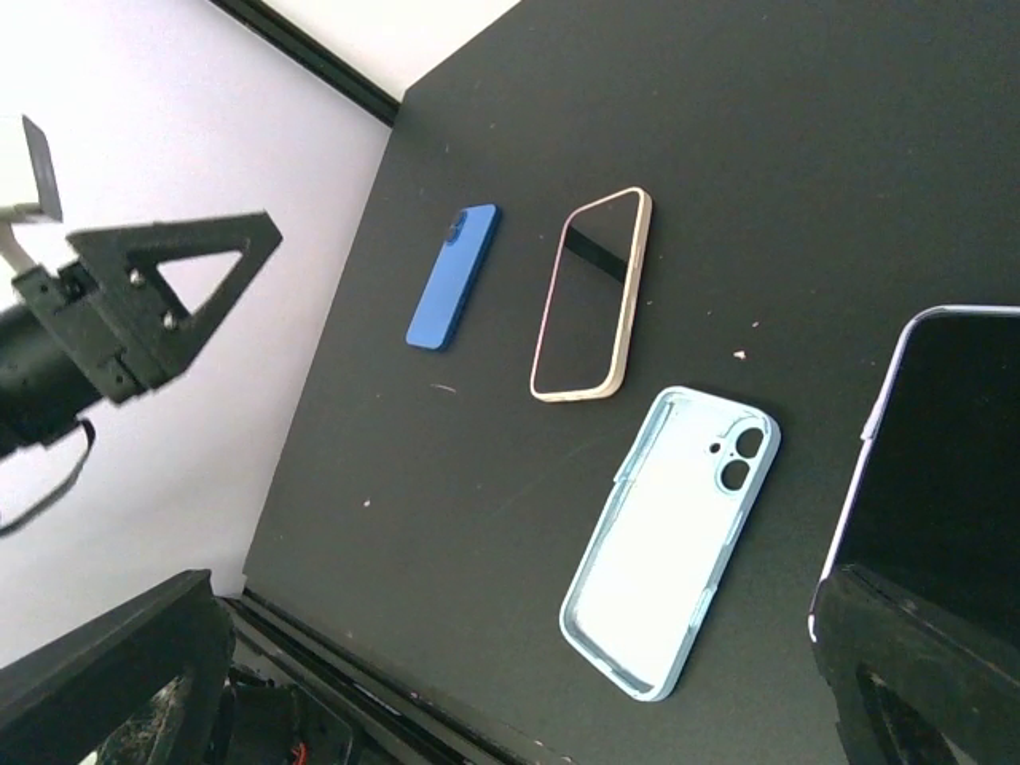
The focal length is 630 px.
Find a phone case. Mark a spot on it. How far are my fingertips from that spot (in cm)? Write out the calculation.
Where the fingertips would meet: pixel (521, 601), depth ≈ 9.6 cm
Phone case: pixel (657, 557), depth ≈ 32.3 cm
Forward = object depth − fingertip depth = 32.3 − 9.6 = 22.7 cm
Right of the fingertips ≈ 7.7 cm
Down from the fingertips ≈ 5.6 cm
Distance = √(forward² + right² + down²) = √(22.7² + 7.7² + 5.6²) = 24.6 cm
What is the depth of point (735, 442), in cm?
31.5
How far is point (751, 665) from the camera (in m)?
0.272
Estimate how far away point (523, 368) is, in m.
0.467
